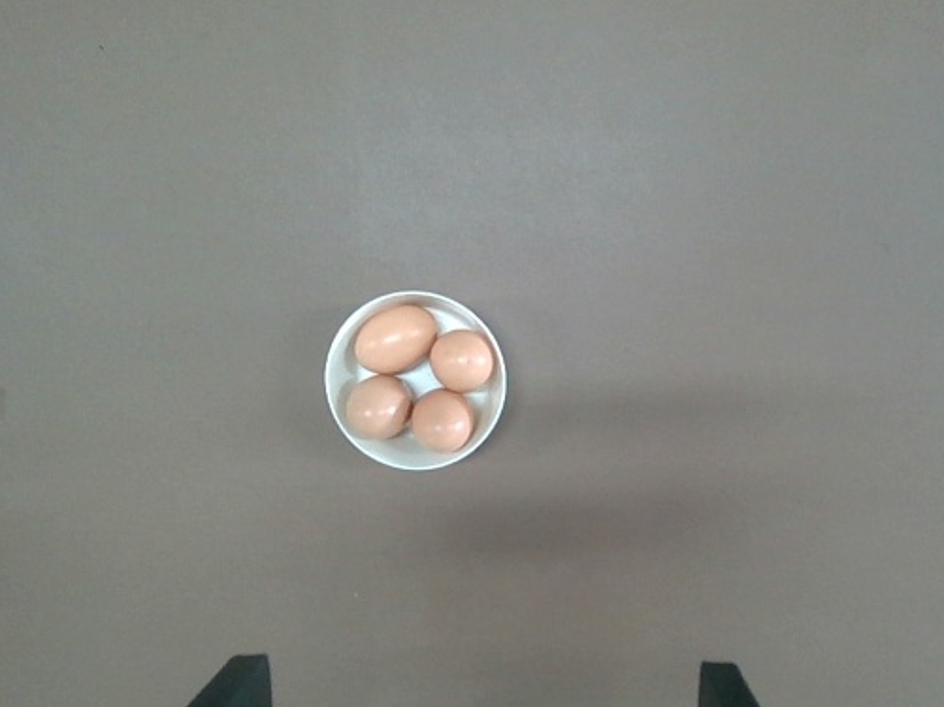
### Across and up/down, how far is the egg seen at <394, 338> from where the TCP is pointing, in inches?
Move 3.2 inches left and 2.8 inches up.

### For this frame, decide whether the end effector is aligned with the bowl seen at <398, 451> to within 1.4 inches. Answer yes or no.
No

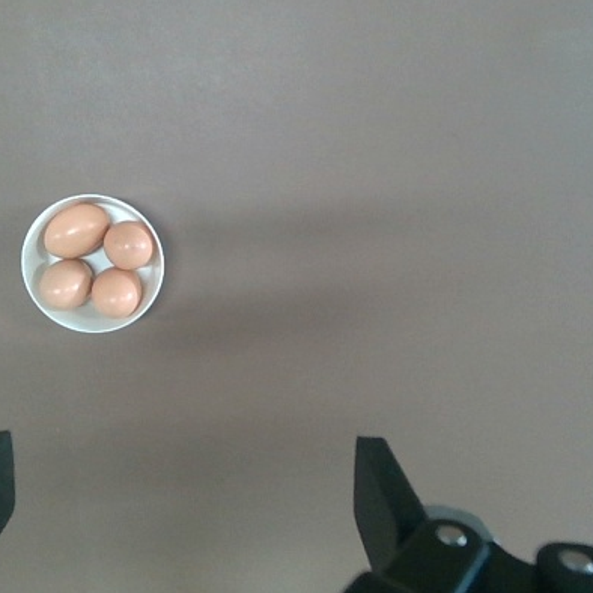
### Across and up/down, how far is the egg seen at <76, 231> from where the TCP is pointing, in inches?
Move 4.5 inches left and 1.0 inches up.

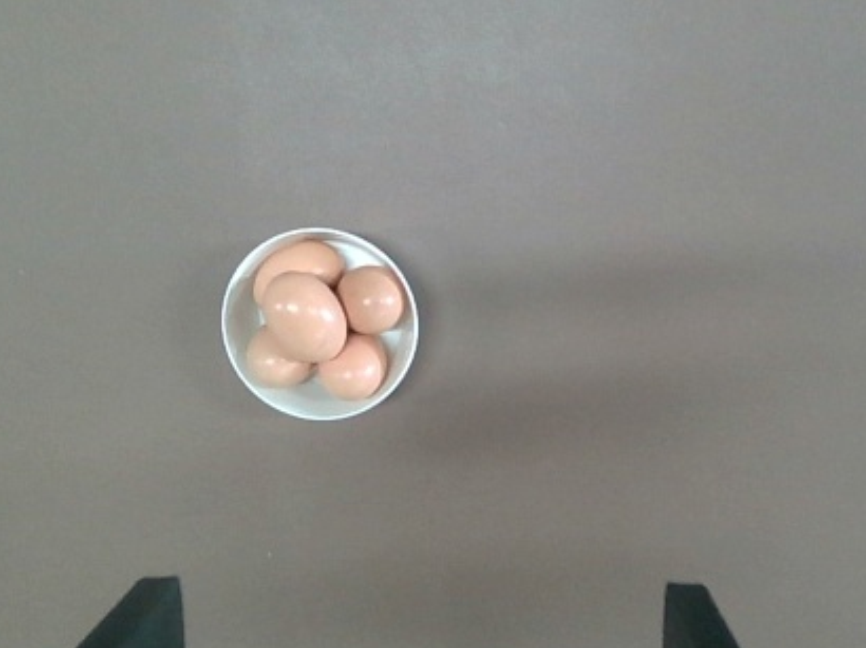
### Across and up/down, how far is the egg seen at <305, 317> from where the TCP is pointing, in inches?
Move 3.6 inches left and 0.6 inches up.

